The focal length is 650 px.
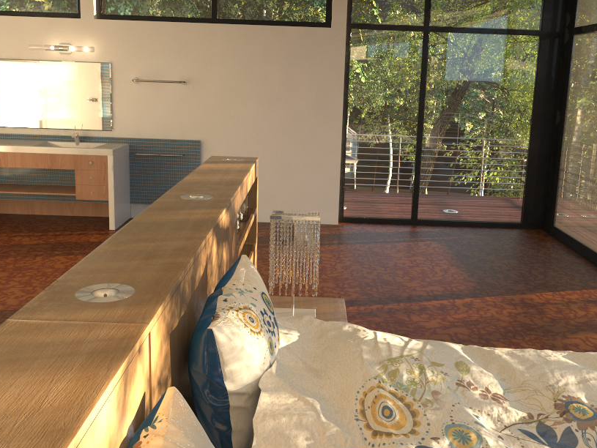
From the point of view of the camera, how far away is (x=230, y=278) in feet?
6.90

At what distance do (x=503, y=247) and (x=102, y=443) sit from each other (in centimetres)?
538

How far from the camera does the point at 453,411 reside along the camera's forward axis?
1747 mm

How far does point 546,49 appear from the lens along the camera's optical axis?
6.36m

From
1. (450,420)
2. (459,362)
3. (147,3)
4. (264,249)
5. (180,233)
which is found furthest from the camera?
(147,3)

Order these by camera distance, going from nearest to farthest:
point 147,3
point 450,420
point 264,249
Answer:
point 450,420, point 264,249, point 147,3

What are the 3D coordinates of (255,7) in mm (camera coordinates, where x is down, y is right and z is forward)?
(-2135, -424, 6324)

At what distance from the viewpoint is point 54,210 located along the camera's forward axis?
6730 millimetres

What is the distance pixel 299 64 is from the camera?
20.9 feet

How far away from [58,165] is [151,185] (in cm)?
94

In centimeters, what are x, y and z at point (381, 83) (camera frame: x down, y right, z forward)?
(-142, 84, 648)

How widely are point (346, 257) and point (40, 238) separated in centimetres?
274

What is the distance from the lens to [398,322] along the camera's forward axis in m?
4.10

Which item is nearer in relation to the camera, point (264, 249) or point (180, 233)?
point (180, 233)

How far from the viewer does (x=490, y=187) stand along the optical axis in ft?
22.0

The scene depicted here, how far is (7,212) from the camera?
22.1 feet

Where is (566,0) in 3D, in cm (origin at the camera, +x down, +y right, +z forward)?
(-221, 265, 626)

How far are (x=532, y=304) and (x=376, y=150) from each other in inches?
104

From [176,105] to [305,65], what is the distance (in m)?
1.35

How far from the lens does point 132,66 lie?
640 cm

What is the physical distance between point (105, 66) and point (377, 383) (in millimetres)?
5432

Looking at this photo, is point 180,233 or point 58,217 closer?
point 180,233

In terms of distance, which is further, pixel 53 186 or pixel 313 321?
pixel 53 186
